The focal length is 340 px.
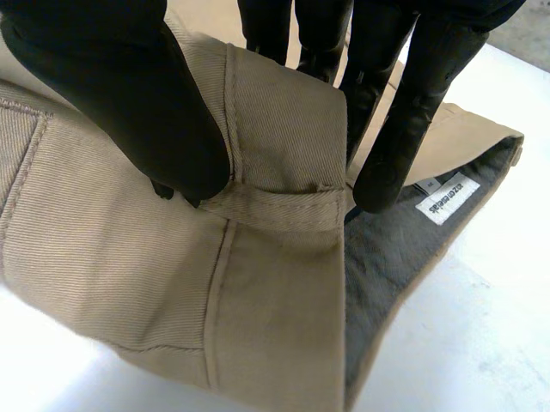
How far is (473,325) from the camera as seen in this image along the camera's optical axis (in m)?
0.16

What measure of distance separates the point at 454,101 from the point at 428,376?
0.957 ft

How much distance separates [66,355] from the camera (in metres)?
0.12

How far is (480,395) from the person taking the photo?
0.13 m

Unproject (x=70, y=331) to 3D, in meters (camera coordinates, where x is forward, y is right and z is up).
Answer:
(0.120, -0.072, -0.046)

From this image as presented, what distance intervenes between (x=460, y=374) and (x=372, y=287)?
0.157 feet

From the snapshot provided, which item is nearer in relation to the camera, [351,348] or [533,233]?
[351,348]

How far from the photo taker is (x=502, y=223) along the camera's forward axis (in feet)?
0.71

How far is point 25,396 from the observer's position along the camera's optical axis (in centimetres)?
10.9

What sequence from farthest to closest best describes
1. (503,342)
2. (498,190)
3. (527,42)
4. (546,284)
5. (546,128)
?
1. (527,42)
2. (546,128)
3. (498,190)
4. (546,284)
5. (503,342)

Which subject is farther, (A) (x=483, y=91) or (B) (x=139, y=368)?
(A) (x=483, y=91)

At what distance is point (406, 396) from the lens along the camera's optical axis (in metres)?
0.13

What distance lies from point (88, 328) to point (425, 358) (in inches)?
5.16

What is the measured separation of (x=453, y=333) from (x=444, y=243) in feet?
0.18

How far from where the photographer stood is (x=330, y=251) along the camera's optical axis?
11.8 centimetres

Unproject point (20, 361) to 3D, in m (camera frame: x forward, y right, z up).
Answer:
(0.112, -0.084, -0.053)

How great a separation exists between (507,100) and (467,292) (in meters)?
0.31

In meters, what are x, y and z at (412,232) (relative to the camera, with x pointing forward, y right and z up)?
(0.190, 0.079, -0.016)

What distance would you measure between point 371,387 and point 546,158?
11.56 inches

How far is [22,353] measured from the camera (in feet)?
0.38

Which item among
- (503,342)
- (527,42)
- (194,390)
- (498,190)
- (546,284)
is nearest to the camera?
(194,390)

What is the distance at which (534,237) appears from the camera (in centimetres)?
21.5

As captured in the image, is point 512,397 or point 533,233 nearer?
point 512,397
